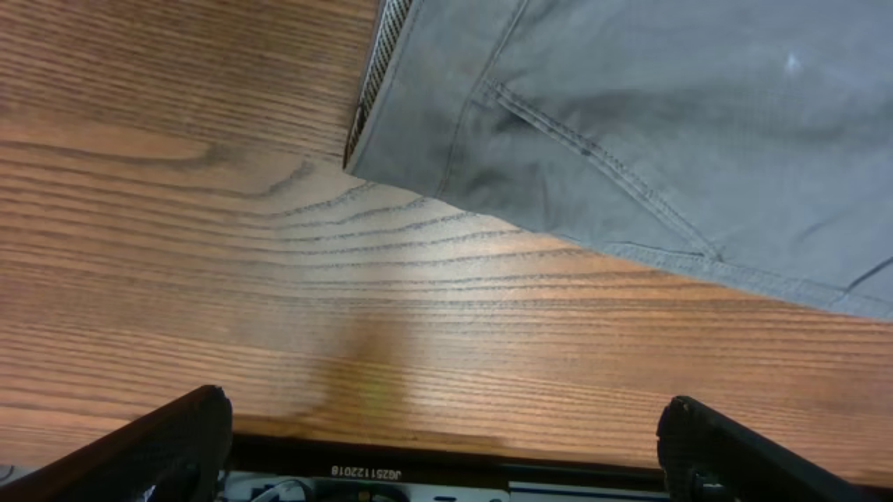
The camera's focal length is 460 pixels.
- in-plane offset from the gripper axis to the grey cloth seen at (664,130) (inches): right: 3.8, up: 1.3
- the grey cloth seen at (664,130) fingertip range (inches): 6.7
